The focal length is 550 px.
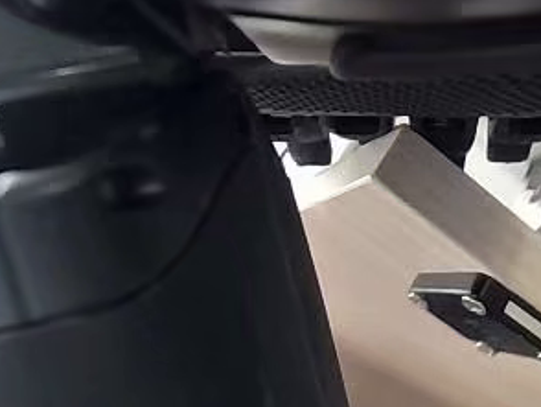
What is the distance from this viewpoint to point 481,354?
0.152m

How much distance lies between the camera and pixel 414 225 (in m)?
0.117

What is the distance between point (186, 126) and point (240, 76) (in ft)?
0.041

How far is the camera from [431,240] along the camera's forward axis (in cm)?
11.8

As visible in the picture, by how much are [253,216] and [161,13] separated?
0.021 metres

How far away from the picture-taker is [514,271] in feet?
0.380

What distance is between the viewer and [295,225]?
6.7 centimetres

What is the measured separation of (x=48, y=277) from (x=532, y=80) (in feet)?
0.183

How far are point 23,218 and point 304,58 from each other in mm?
32

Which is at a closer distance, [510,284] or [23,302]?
[23,302]

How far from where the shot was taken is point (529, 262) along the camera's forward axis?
0.120 m

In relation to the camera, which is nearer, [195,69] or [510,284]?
[195,69]

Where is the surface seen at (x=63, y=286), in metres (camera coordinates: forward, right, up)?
(0.050, -0.017, -0.007)

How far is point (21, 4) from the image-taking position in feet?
0.187

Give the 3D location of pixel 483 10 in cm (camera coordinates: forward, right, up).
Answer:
(5.2, 2.0, 1.8)

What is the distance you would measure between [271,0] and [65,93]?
0.021m

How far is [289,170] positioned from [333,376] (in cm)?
7.5

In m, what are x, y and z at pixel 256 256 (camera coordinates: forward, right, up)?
(0.059, -0.001, -0.006)

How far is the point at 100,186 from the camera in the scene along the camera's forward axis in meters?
0.051

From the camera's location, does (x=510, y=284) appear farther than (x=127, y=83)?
Yes

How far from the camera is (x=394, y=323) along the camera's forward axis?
0.164m
